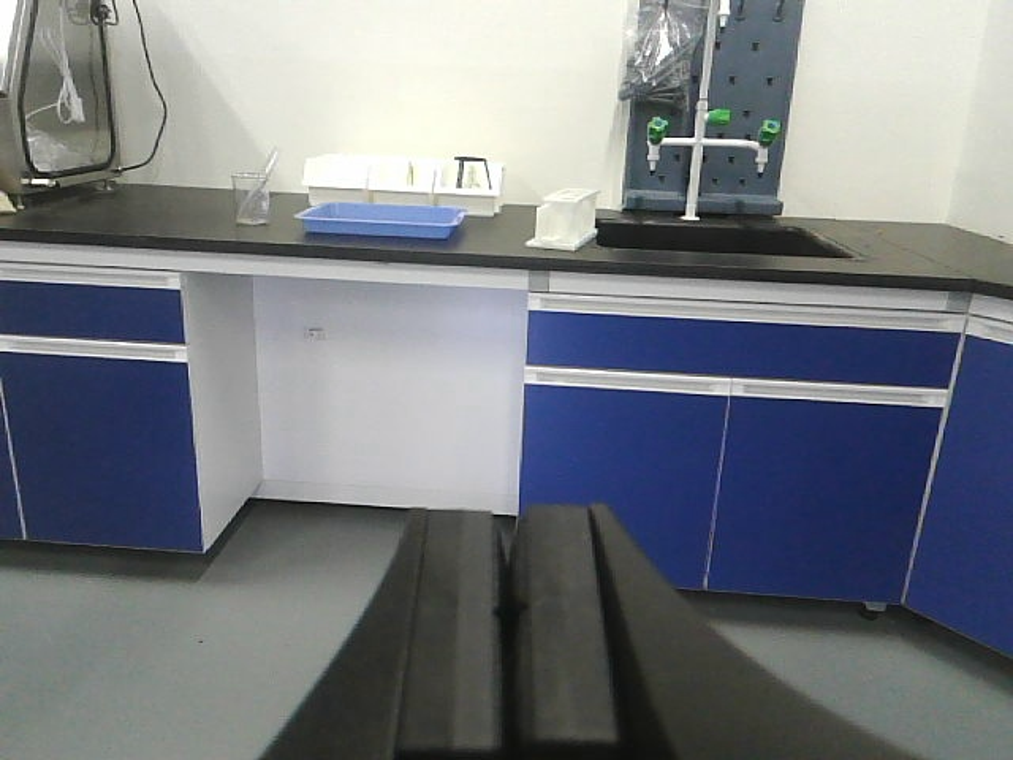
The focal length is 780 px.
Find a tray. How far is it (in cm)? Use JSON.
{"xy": [385, 225], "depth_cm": 153.7}
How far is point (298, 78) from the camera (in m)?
2.063
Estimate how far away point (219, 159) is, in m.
2.149
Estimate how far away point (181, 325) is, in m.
1.533
